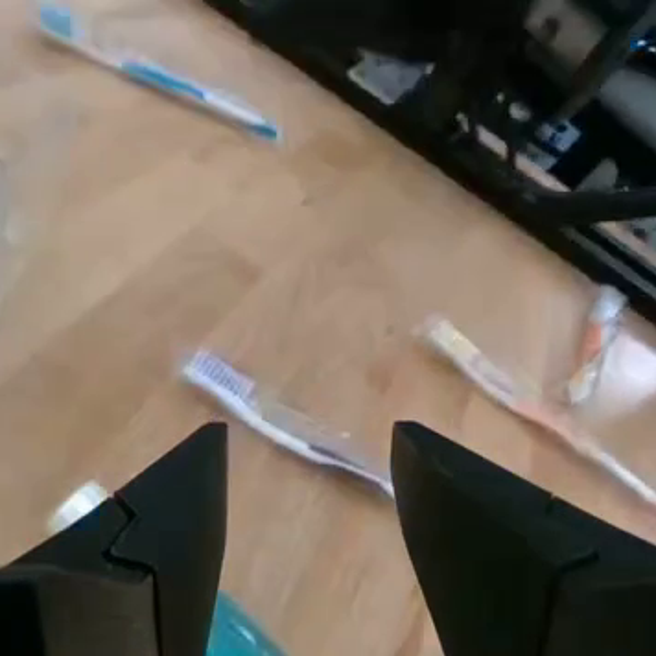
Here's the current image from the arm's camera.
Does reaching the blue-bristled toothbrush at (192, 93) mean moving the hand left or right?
left
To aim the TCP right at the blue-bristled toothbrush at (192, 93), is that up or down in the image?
up
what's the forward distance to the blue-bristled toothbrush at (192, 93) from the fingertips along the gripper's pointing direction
roughly 360 millimeters
